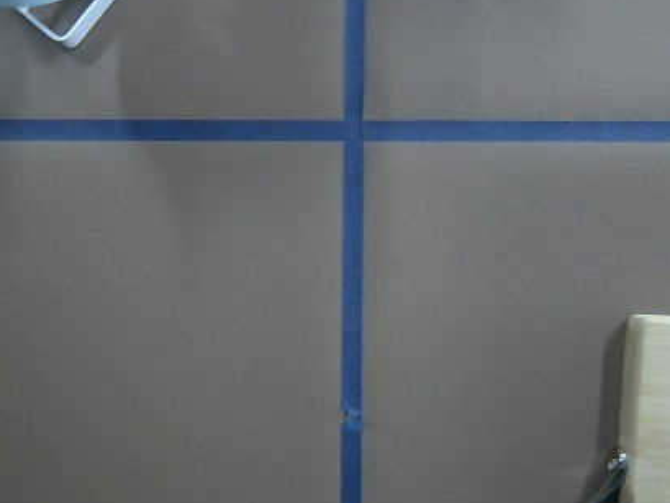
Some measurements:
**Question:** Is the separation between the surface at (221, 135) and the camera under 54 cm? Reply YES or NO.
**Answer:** YES

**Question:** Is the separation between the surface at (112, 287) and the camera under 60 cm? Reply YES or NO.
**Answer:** YES

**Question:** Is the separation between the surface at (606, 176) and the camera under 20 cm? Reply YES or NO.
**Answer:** NO

